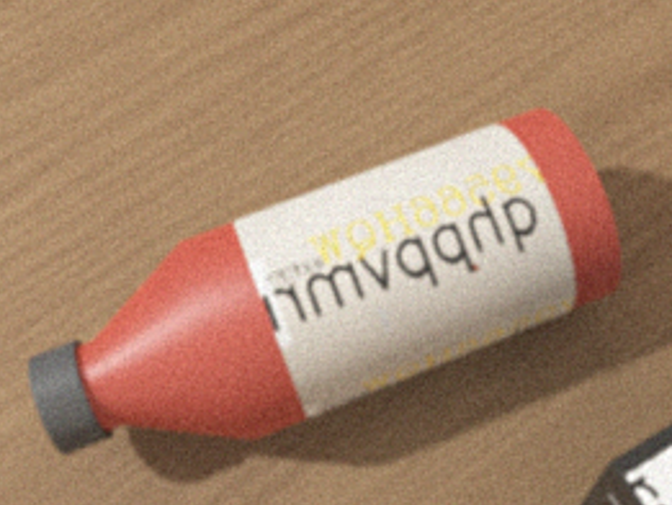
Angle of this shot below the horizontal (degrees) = 64
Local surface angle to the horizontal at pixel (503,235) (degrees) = 27
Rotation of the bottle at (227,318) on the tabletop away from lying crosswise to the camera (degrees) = 21
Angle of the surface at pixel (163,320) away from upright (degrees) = 61
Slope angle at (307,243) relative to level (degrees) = 8
